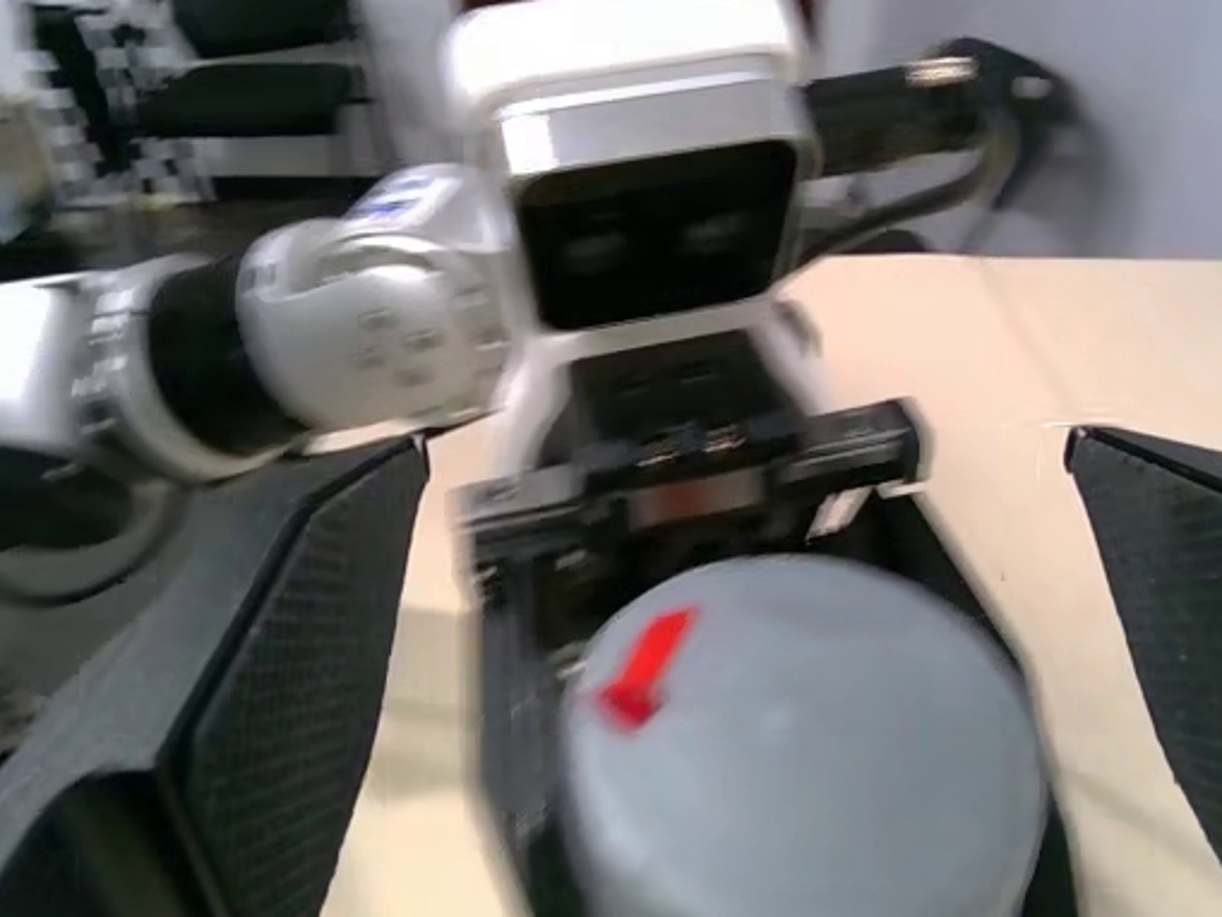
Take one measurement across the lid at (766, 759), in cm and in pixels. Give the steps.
Real size ≈ 4.4 cm
Edge pixels: (560, 759), (1043, 759)
Size in pixels = 1043 − 560 = 483 px
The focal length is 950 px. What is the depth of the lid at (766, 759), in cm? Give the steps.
Depth = focal length × real size / size in pixels = 950 × 4.4 / 483 = 8.7 cm
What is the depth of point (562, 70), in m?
0.121
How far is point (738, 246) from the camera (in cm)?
14.3
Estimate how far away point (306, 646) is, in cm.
7.0
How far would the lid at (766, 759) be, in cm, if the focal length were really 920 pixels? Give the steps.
Depth = focal length × real size / size in pixels = 920 × 4.4 / 483 = 8.4 cm
